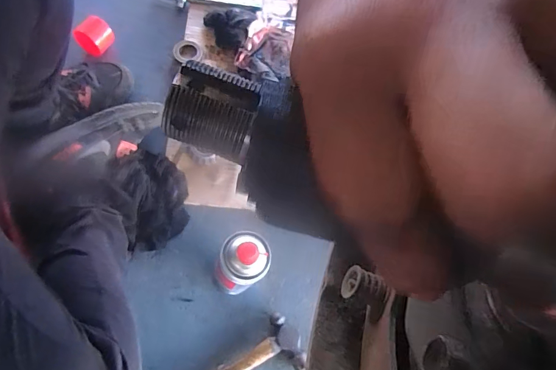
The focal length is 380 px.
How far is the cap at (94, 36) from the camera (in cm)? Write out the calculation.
Opposite edges: (81, 21), (107, 50)
True size ≈ 8.1 cm
Apparent size = √((107 - 81)² + (50 - 21)²) = 39 px
Distance = focal length · true size / apparent size = 380 · 8.1 / 39 = 78.9 cm
